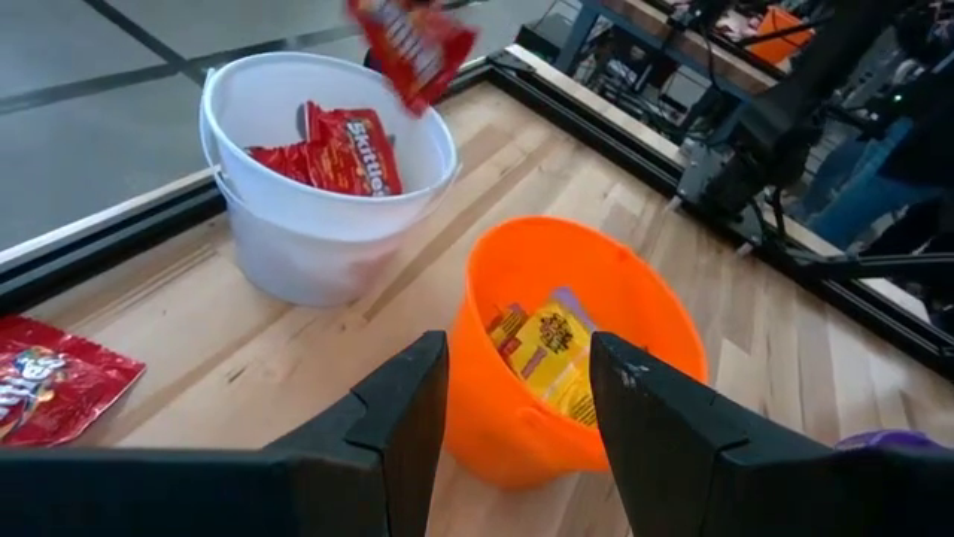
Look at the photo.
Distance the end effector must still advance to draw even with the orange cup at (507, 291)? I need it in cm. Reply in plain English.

For the fingertips to be even with the orange cup at (507, 291), the arm must advance 20.5 centimeters.

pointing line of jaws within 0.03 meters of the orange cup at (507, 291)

nope

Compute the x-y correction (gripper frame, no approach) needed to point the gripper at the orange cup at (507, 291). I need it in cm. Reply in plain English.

The in-plane displacement from the gripper axis to the orange cup at (507, 291) amounts to 0.7 centimeters to the right and 6.8 centimeters down.

